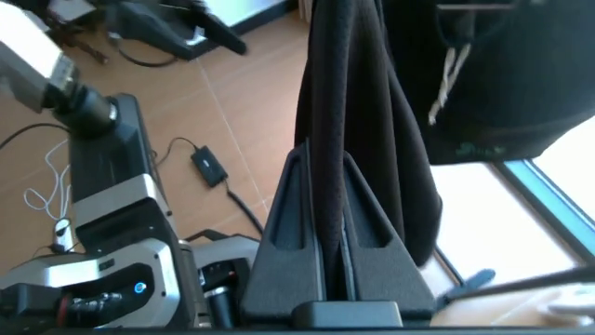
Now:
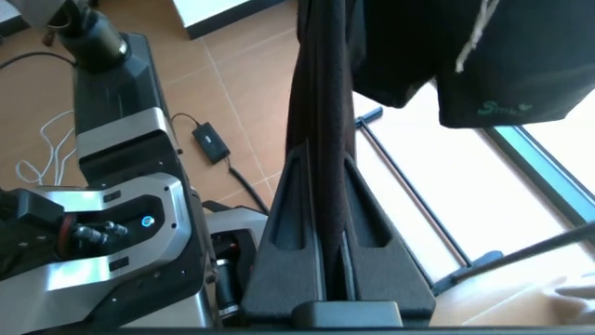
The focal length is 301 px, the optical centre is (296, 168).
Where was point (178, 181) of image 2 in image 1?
[166, 247]
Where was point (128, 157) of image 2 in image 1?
[121, 223]
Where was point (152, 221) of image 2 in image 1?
[144, 286]
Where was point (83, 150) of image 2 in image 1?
[78, 219]
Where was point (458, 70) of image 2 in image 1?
[431, 122]
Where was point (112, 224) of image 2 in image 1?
[106, 295]
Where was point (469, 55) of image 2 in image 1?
[438, 111]
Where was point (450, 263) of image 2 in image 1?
[444, 283]
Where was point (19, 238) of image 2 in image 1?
[21, 326]
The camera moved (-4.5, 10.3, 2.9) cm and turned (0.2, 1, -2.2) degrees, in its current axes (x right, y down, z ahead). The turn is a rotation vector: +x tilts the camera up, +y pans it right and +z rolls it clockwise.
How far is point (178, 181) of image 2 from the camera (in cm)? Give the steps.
In image 1: (166, 247)
Lens distortion: small
Corrected for the turn = (166, 247) rotated by (-0.2, -1, 2.2) degrees = (157, 244)
Shift in y = 244 - 181 = 63 px
Pixels from centre = 244 - 168 = 76 px
Depth = (focal length * move down - pixels from centre * move ahead) / shift = (301 * 10.3 - 76 * 2.9) / 63 = (3100.3 - 220.4) / 63 = 2879.9 / 63 = 45.7 cm
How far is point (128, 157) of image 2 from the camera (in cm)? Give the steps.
In image 1: (121, 223)
Lens distortion: small
Corrected for the turn = (121, 223) rotated by (-0.2, -1, 2.2) degrees = (112, 218)
Shift in y = 218 - 157 = 61 px
Pixels from centre = 218 - 168 = 50 px
Depth = (focal length * move down - pixels from centre * move ahead) / shift = (301 * 10.3 - 50 * 2.9) / 61 = (3100.3 - 145) / 61 = 2955.3 / 61 = 48.4 cm
